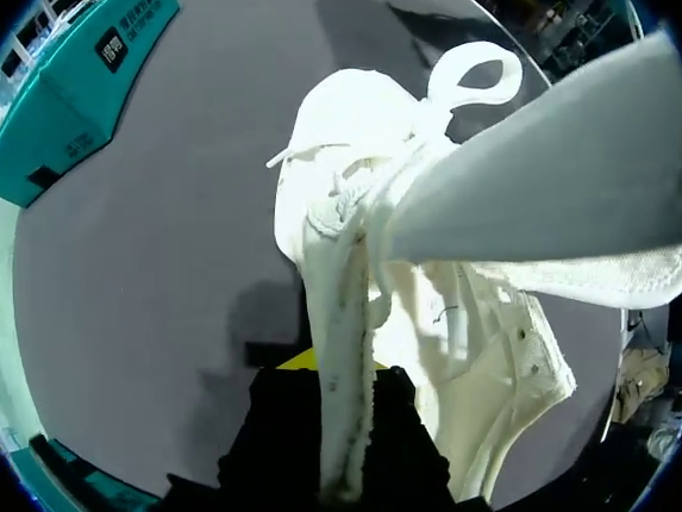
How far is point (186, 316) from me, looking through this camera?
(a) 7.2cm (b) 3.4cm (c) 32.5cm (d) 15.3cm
(d) 15.3cm
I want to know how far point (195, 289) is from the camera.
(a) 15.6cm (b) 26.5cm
(a) 15.6cm
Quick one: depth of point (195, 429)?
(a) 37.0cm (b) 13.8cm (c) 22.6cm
(b) 13.8cm
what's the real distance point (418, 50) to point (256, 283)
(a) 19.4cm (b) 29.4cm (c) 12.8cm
(b) 29.4cm
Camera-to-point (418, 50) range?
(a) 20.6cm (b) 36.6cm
(a) 20.6cm
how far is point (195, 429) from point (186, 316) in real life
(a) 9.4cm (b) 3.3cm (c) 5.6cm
(a) 9.4cm
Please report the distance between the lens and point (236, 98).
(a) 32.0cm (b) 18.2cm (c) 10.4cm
(b) 18.2cm
